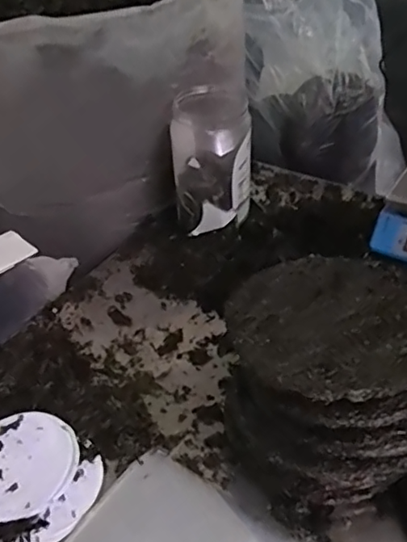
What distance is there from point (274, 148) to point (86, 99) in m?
0.403

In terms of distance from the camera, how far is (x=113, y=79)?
32.31 inches

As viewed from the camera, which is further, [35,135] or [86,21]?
[35,135]

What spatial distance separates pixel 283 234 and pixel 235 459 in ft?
1.139

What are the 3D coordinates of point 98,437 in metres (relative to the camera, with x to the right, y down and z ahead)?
(-0.118, 0.187, 0.607)

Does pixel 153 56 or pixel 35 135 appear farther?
pixel 35 135

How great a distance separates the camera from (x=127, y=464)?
0.583 meters

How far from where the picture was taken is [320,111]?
106.8cm

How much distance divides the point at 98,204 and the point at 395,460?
660 mm

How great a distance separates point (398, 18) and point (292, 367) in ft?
6.343

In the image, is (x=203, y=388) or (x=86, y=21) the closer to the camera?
(x=203, y=388)

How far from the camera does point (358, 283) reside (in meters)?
0.592

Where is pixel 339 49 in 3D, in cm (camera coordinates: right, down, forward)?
(26.5, -43.2, 109.5)

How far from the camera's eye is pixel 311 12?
1.083 metres

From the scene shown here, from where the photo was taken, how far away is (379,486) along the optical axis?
529 mm

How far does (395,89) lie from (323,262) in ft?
5.983

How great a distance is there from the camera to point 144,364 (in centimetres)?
70.1

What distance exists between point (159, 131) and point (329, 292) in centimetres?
44.0

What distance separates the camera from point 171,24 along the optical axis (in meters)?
0.765

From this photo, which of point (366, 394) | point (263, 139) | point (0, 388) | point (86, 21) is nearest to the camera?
point (366, 394)

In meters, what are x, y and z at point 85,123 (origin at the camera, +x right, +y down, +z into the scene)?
(-0.193, -0.240, 0.890)

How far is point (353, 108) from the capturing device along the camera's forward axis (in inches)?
42.53

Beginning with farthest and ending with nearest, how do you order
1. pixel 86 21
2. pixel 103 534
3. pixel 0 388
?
pixel 86 21 > pixel 0 388 > pixel 103 534
